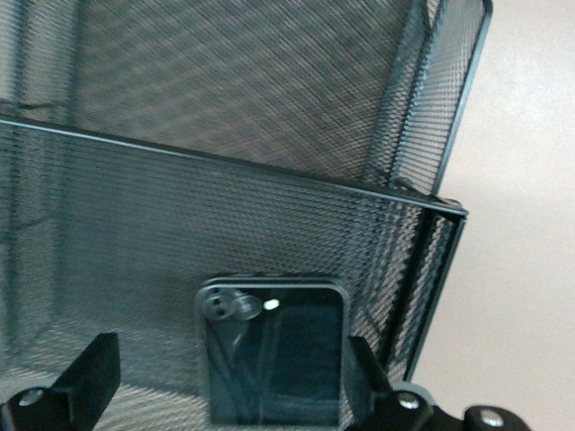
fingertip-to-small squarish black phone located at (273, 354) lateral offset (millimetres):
right 18
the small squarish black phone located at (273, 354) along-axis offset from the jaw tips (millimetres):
32
